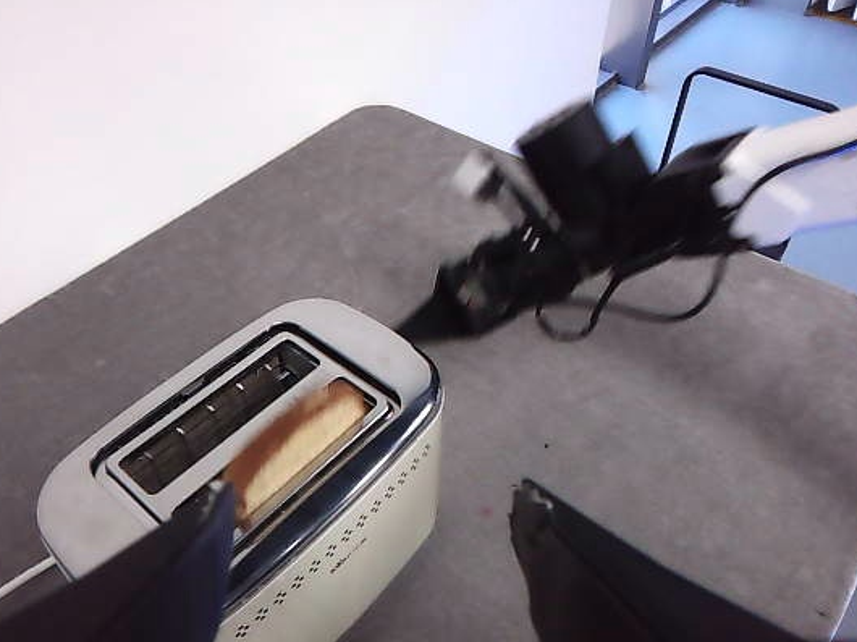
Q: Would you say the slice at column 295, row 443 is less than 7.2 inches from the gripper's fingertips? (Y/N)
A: N
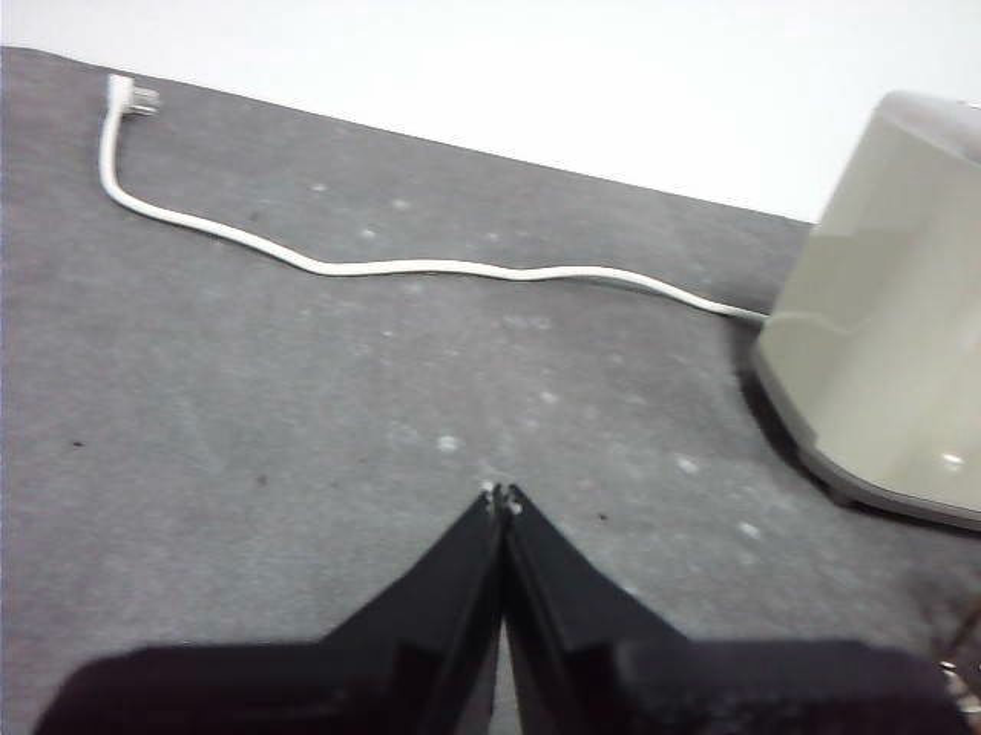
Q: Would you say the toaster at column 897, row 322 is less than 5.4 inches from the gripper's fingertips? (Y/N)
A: N
